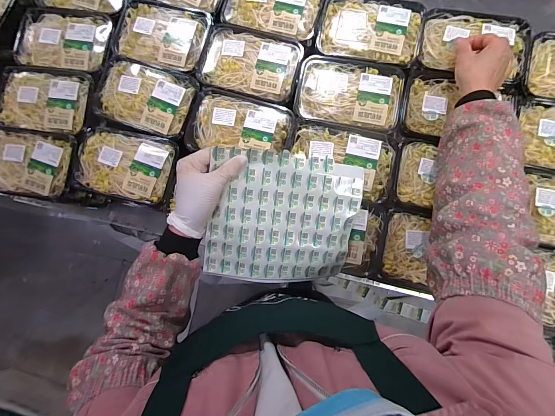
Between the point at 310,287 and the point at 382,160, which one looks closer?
the point at 382,160

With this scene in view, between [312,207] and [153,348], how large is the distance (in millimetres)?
278

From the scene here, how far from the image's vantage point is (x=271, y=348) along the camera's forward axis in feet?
1.076

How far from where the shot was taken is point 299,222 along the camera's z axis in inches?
17.21

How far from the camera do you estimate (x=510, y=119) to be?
420mm

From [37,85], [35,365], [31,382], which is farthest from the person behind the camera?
[35,365]

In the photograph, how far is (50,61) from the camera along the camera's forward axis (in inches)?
23.84

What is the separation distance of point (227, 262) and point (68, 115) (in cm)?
42.7

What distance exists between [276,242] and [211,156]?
0.483 ft

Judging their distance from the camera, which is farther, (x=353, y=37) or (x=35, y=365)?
(x=35, y=365)

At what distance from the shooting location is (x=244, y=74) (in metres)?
0.572

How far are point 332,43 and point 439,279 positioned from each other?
1.480ft

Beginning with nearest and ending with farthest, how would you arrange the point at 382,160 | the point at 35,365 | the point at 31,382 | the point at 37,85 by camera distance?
the point at 382,160
the point at 37,85
the point at 31,382
the point at 35,365

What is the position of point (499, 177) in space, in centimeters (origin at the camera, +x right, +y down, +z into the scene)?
(27.2, -3.7, 38.5)

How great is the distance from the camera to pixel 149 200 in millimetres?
548

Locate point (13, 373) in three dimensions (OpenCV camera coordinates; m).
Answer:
(-1.083, 0.680, 1.271)

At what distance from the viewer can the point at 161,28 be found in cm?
59.1

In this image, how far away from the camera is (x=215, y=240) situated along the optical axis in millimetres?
432

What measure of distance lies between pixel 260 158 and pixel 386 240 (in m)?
0.262

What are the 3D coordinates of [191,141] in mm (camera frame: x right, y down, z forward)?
(-158, -122, 571)

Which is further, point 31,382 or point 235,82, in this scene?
point 31,382

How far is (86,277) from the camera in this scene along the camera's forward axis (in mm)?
1585

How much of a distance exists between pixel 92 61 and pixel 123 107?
4.94 inches
